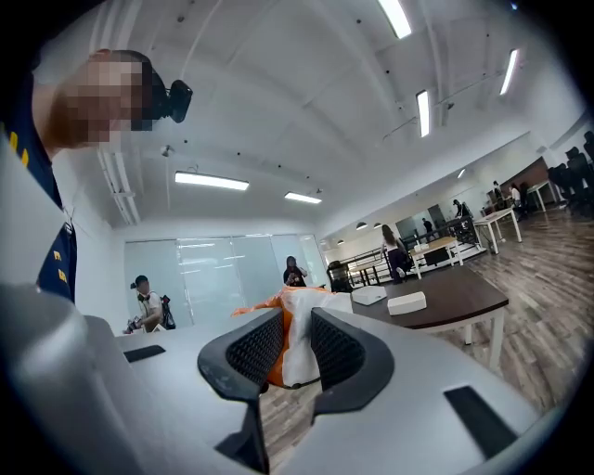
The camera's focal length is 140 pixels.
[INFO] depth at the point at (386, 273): 409.8 cm
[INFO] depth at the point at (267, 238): 376.8 cm
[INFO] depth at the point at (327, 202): 502.2 cm
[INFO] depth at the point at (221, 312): 238.1 cm
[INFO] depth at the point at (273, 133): 229.3 cm
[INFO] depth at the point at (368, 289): 114.6 cm
